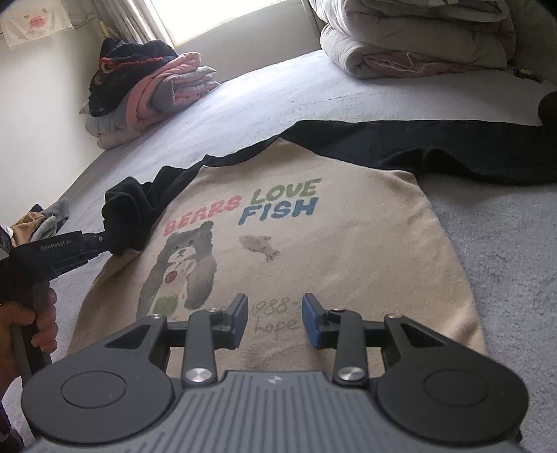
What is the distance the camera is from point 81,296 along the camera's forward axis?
31.0 cm

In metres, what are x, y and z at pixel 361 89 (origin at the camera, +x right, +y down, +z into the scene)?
(0.189, -0.317, 0.479)

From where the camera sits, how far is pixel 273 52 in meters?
1.86

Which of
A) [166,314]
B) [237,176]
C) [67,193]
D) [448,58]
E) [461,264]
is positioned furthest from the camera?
[67,193]

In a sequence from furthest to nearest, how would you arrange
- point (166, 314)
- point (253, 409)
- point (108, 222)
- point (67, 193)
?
point (67, 193), point (108, 222), point (166, 314), point (253, 409)

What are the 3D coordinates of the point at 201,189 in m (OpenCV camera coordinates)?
(-0.104, -0.065, 0.354)

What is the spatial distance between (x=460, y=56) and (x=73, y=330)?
3.017 feet

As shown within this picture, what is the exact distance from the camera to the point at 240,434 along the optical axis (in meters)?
0.04

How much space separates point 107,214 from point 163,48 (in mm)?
1232

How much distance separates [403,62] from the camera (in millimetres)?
450

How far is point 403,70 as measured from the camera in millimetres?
455

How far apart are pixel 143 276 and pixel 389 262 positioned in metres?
0.26

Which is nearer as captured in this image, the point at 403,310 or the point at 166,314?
the point at 403,310

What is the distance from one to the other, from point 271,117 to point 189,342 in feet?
1.74

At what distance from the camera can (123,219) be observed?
28.3 centimetres

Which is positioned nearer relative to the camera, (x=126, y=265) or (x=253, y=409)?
(x=253, y=409)

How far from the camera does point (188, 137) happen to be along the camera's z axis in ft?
2.12

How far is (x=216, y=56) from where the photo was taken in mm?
1925

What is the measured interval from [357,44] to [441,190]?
0.52 meters

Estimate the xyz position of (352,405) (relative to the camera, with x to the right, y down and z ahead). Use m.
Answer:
(0.016, 0.036, 0.045)

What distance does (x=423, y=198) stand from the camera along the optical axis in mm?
201

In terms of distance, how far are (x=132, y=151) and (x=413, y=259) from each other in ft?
3.39
